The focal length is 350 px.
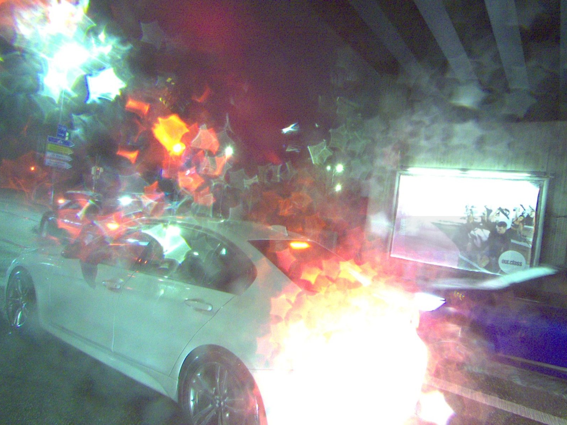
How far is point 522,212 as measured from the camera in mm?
9081

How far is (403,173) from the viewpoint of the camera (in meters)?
10.7

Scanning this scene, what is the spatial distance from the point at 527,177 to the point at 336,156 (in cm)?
2754

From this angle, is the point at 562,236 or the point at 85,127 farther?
the point at 85,127

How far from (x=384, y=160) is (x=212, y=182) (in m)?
59.3

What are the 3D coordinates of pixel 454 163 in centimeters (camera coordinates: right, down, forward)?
(499, -137, 1010)

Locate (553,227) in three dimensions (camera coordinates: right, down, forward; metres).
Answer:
(6.93, 0.37, 8.80)

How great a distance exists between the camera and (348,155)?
3699cm

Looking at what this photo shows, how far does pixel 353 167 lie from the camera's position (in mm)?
35783

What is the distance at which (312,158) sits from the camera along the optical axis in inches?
1464

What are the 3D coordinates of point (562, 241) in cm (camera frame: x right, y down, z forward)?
(708, 70, 868)

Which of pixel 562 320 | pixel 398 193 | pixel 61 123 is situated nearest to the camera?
pixel 562 320

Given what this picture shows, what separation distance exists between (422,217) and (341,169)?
2559 centimetres

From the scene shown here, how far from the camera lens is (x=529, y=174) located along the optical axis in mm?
8601

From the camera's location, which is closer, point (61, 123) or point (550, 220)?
point (550, 220)

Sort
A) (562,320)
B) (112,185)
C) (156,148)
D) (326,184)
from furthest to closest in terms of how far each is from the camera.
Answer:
(156,148)
(112,185)
(326,184)
(562,320)

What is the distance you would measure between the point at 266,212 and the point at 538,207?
70.4 meters

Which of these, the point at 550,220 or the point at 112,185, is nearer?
the point at 550,220

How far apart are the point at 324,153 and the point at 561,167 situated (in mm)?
30228

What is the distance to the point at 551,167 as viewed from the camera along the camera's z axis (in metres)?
8.91

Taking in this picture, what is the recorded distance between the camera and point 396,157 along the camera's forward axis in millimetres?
10924

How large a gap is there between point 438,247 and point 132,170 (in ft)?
130

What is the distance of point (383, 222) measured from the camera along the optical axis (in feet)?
36.2
